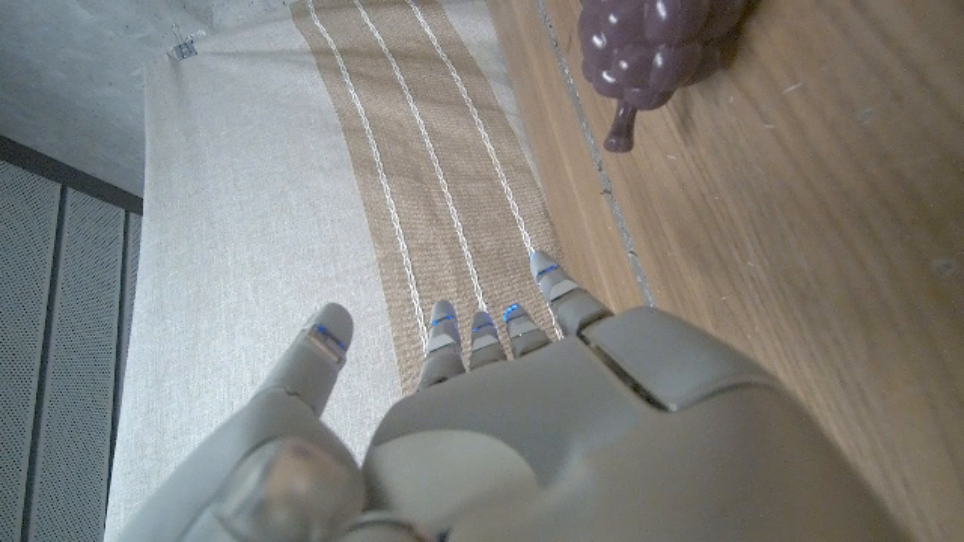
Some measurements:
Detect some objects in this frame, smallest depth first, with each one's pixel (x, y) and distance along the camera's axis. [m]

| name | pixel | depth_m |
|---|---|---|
| purple grape bunch | [636, 53] | 0.135 |
| beige striped cloth | [369, 157] | 0.675 |

